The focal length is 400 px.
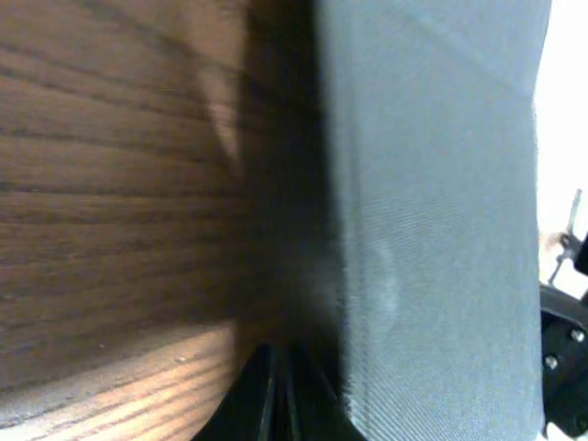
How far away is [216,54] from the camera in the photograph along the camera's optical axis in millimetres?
75

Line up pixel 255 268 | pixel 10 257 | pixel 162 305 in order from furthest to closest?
1. pixel 255 268
2. pixel 162 305
3. pixel 10 257

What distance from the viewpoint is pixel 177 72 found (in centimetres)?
7.0

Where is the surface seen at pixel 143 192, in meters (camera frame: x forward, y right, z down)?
(0.074, -0.028, -0.005)

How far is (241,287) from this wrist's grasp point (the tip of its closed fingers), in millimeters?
22

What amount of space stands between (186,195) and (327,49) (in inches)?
2.03

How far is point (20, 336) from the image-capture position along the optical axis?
6.5cm

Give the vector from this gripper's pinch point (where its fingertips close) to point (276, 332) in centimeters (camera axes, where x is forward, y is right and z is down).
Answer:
(3.2, -0.1, 0.2)

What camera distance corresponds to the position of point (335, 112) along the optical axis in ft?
0.35

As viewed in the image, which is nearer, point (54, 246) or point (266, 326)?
point (54, 246)

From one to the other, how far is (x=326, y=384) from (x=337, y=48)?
79mm

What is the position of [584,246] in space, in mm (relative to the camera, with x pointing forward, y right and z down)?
(267, 192, 17)

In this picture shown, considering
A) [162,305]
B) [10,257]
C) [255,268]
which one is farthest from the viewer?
[255,268]

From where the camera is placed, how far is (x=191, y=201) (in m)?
0.08

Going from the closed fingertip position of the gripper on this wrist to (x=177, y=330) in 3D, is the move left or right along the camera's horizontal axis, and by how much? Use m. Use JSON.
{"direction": "left", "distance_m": 0.023}

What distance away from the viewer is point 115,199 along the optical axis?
7.0 centimetres

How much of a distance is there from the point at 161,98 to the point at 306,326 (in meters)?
0.10

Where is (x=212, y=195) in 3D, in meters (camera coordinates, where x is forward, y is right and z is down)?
(0.087, -0.018, -0.006)

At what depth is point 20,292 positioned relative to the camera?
0.205 feet

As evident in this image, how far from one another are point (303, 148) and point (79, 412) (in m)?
0.08

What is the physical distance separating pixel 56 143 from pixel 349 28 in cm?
7.6

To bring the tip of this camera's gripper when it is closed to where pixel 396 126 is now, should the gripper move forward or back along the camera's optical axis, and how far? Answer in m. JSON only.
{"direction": "forward", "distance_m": 0.028}

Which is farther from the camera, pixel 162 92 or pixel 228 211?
pixel 228 211

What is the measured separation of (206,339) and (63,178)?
58 mm

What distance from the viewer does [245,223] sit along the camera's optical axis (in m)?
0.10

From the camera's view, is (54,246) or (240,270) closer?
(54,246)

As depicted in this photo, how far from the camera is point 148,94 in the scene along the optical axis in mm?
68
